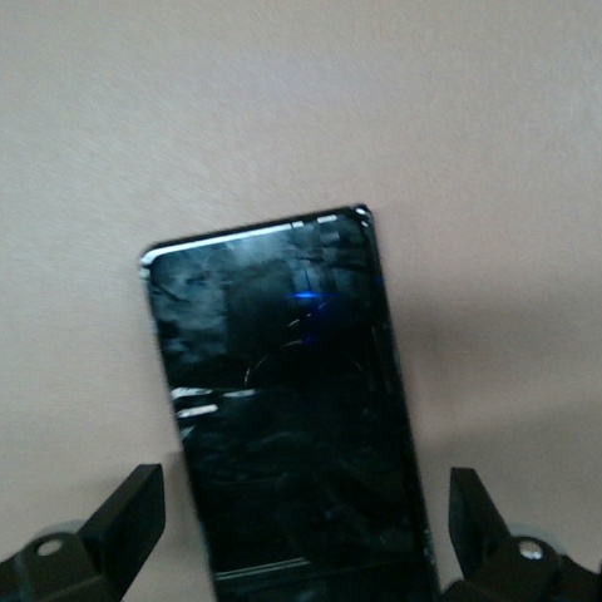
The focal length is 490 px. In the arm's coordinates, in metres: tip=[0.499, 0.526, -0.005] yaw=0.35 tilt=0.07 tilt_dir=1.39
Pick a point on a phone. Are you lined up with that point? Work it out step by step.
Phone: pixel (290, 414)
Spot straight below the gripper: (311, 479)
Offset right in the picture ~ -0.007 m
Offset up in the picture ~ 0.026 m
Picture right, in the arm's axes = (cos(yaw), sin(yaw)) = (cos(0.35), sin(0.35)) = (0.939, 0.343)
Picture up, in the arm's axes = (-sin(yaw), cos(yaw)) = (-0.343, 0.939)
Move = offset right * picture right + offset up * picture up = -0.007 * (0.939, 0.343) + 0.026 * (-0.343, 0.939) = (-0.015, 0.022) m
New position = tip + move = (0.499, 0.526) + (-0.015, 0.022) = (0.484, 0.548) m
Distance to move = sqrt((-0.015)**2 + 0.022**2) = 0.027 m
Lined up (within 0.02 m)? 0.027 >= 0.02, so no
